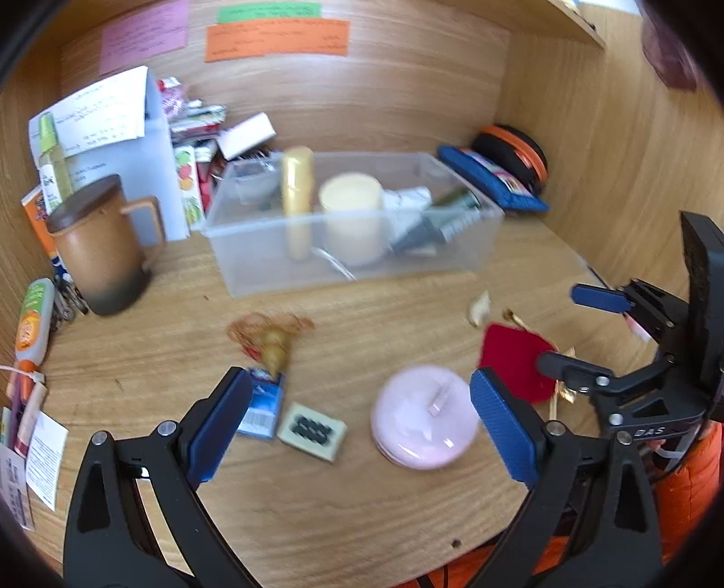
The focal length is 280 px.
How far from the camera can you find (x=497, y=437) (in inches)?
3.02

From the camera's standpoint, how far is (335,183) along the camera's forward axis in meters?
0.231

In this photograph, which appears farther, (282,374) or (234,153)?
(234,153)

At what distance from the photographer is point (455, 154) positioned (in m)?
0.429

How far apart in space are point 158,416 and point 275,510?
0.103 metres

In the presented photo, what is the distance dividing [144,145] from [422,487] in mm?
387

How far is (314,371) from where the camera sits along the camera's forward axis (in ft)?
0.612

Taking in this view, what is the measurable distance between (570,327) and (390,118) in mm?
409

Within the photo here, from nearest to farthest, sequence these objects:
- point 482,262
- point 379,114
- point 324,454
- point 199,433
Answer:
point 199,433 → point 324,454 → point 482,262 → point 379,114

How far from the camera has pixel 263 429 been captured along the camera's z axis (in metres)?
0.143

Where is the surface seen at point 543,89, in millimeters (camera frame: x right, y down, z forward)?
(315, -352, 305)

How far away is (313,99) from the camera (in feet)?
1.117

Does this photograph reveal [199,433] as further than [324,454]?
No

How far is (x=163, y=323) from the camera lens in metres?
0.196

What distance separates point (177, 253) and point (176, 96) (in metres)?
0.192

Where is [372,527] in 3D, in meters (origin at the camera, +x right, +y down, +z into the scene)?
(0.006, 0.130, 0.113)

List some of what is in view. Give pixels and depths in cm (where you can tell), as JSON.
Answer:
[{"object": "smooth cream jar", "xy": [351, 217], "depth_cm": 19.8}, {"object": "little blue card packet", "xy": [263, 403], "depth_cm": 15.6}, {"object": "wooden desk", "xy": [362, 507], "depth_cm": 12.2}, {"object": "clear plastic bin", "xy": [362, 263]}, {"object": "round pink box", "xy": [426, 416], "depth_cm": 12.8}, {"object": "tall yellow tube", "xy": [297, 199], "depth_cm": 22.5}]

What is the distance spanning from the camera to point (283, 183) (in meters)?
0.213
